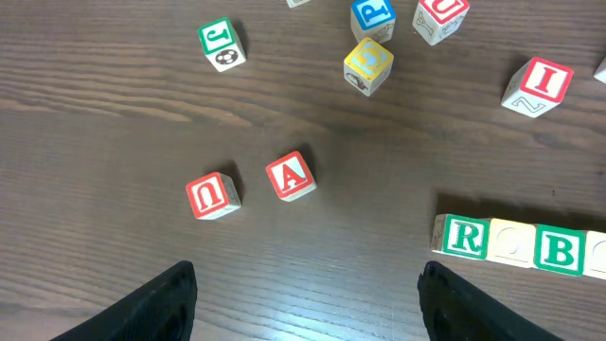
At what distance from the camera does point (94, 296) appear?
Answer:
0.279 meters
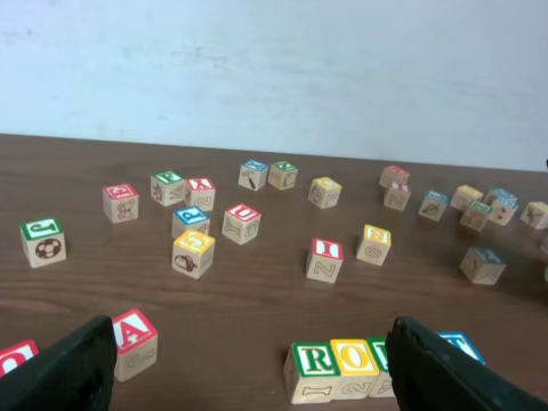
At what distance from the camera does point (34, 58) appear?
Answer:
0.488 meters
